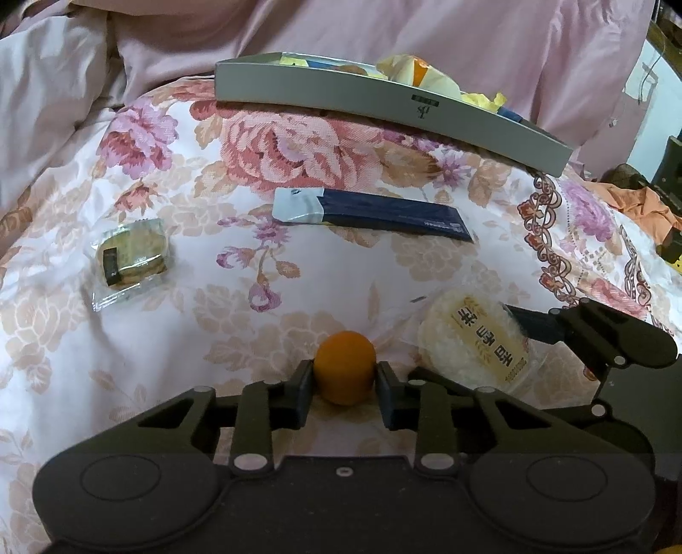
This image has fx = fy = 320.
Query: How far back from the lens is point (611, 361) (inches)?
Result: 4.6 inches
Query: Compared with point (182, 273), is point (121, 67) closer to the camera? True or false?
Result: False
Query: Point (258, 99) closer than point (82, 405)? True or false?
Result: False
Query: What's the range from the camera to point (582, 272) (inches)?
Result: 10.3 inches
